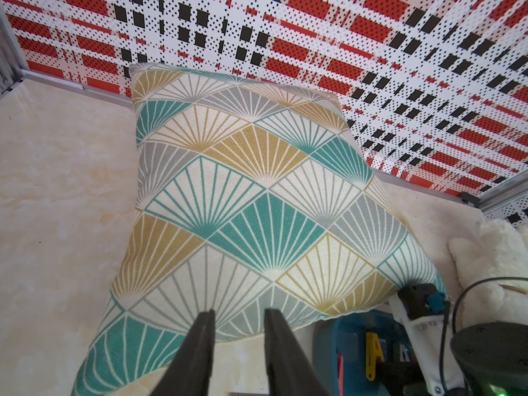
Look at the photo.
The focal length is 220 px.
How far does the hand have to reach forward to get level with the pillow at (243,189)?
about 0.131 metres

